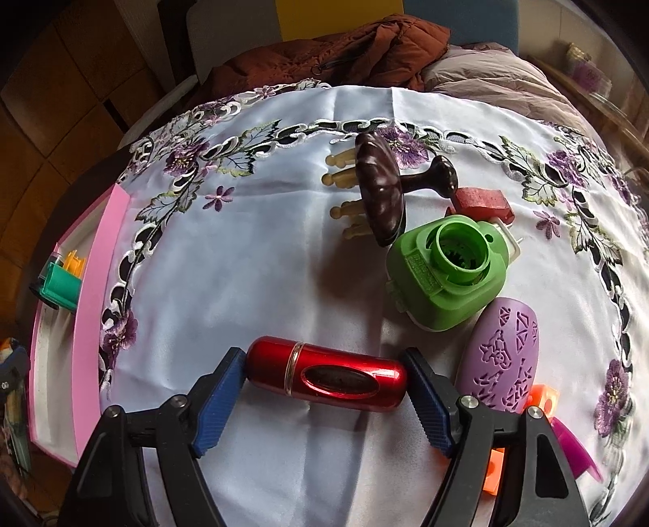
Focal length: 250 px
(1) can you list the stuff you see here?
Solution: a dark massager with knobbly prongs, a green plastic piece, a small red block, a purple oval item, a shiny red cylinder, some orange and pink pieces, a pink and white box, and a gripper.
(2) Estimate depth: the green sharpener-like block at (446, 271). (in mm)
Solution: 95
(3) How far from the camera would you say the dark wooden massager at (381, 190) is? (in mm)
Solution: 101
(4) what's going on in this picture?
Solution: a black gripper is closed around or lined up with a shiny red cylinder over a table with a floral-edged cloth and assorted small items.
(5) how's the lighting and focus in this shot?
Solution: fairly bright and mostly sharp, with soft shadows
